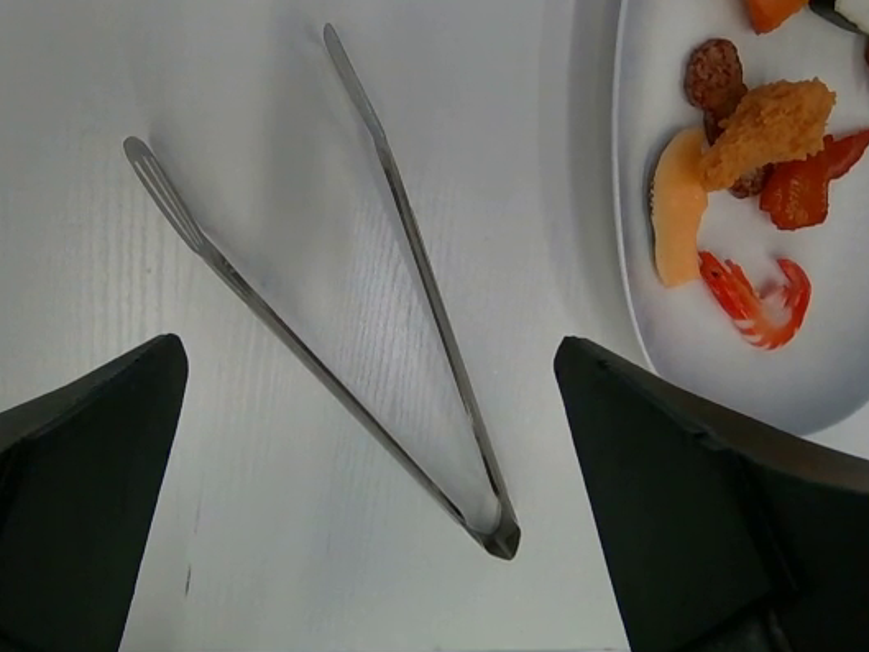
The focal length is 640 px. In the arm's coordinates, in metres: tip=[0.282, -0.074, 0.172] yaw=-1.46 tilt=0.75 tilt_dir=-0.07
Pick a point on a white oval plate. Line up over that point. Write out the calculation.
White oval plate: at (802, 388)
Spot straight below the gripper: (321, 269)
Offset right in the image: about 0.256 m
Offset up in the image: about -0.064 m
Image right, in the arm's axes = (cos(yaw), sin(yaw)) = (cos(-1.46), sin(-1.46)) = (0.111, -0.994)
Image up, in the arm's axes = (-sin(yaw), cos(yaw)) = (0.994, 0.111)
Move = offset right * image right + offset up * image up = 0.256 * (0.111, -0.994) + (-0.064) * (0.994, 0.111) = (-0.035, -0.262) m
New position = tip + move = (0.282, -0.074) + (-0.035, -0.262) = (0.247, -0.336) m
Length of the move = sqrt((-0.035)^2 + (-0.262)^2) = 0.264 m
Lined up to begin with (within 0.02 m)? 0.264 >= 0.02, so no
